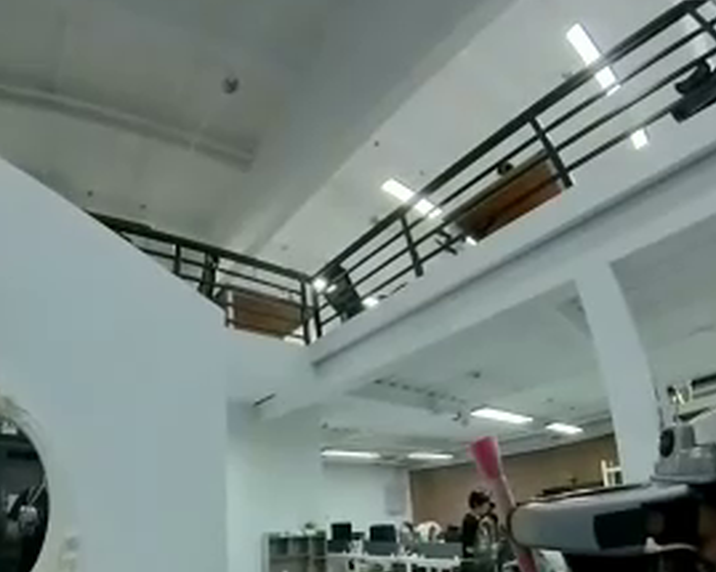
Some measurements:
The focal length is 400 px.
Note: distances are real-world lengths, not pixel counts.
How far are the spot at x=435, y=267 and the spot at x=86, y=347 from each other? Answer in a sentence.
The distance is about 2.6 meters.
What's the depth to the spot at x=520, y=166? Tell me briefly.
About 3.3 meters from the camera.
Depth-wise, how much farther is the spot at x=344, y=429 than the spot at x=435, y=267? Answer in a sentence.
It's 2.0 meters deeper.
